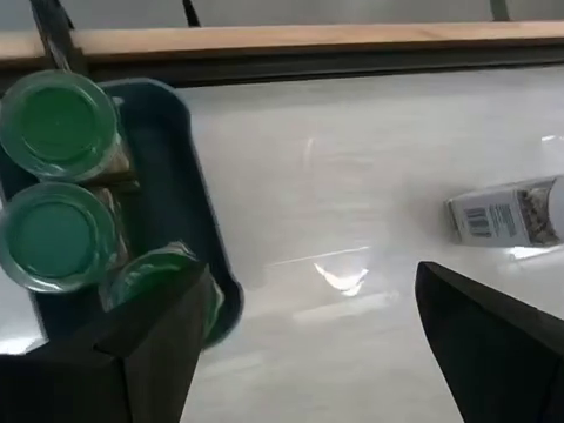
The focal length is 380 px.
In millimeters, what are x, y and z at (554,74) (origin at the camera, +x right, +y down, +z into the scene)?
(258, -130, 359)

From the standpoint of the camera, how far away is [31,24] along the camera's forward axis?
0.253 metres

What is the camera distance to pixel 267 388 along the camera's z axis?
0.906 ft

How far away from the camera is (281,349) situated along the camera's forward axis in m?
0.280

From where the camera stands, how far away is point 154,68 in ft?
0.869

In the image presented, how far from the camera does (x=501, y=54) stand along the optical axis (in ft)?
1.100

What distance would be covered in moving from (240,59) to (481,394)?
0.857 feet

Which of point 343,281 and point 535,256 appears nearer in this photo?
point 343,281

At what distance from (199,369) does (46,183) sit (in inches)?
6.76

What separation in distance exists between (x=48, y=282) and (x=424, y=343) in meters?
0.274

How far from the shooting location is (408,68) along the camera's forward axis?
316 mm

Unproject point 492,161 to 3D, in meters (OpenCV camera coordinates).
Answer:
(0.187, -0.044, 0.335)

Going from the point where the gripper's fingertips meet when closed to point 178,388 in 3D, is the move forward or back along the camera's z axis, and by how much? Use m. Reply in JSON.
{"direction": "back", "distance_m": 0.028}

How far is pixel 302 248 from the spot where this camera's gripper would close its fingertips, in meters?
0.180

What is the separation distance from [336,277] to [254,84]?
0.528 ft

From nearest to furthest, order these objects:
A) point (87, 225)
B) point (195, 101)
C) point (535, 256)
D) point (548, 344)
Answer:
point (548, 344) → point (87, 225) → point (195, 101) → point (535, 256)

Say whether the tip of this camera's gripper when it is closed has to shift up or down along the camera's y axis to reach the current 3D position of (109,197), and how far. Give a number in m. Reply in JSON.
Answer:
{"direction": "up", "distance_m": 0.026}

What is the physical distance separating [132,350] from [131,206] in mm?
218

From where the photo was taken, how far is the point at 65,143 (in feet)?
0.505

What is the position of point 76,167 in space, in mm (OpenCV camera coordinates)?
(-84, -18, 155)

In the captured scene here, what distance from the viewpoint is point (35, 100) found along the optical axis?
6.04 inches

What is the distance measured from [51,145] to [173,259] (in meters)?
0.067

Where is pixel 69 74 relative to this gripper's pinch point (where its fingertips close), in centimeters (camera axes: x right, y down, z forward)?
(-10.0, -7.8, 5.1)

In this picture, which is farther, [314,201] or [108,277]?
[314,201]

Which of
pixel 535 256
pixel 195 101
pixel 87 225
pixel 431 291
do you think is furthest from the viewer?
pixel 535 256

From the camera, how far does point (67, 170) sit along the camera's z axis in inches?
6.04

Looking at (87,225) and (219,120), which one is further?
(219,120)
